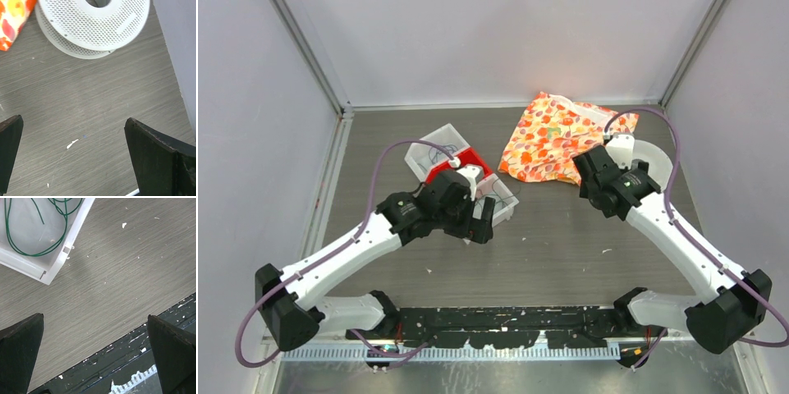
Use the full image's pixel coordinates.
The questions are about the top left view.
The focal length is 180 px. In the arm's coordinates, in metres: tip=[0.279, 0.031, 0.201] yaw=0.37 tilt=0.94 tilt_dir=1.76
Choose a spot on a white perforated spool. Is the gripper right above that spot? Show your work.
White perforated spool: at (93, 24)
Spot straight below the gripper: (50, 113)
Offset right in the picture ≈ 0.062 m
Offset up in the picture ≈ 0.146 m
Picture right, in the arm's axes = (cos(yaw), sin(yaw)) = (cos(0.37), sin(0.37)) = (0.932, 0.362)
Picture up, in the arm's axes = (-sin(yaw), cos(yaw)) = (-0.362, 0.932)
Move = offset right × picture right + offset up × picture up = 0.062 × (0.932, 0.362) + 0.146 × (-0.362, 0.932) = (0.005, 0.159) m
Target = tip + move = (0.279, 0.031) + (0.005, 0.159) = (0.284, 0.190) m
Length of the move = √(0.005² + 0.159²) = 0.159 m
Lined up (within 0.02 m)? 0.159 ≥ 0.02, so no
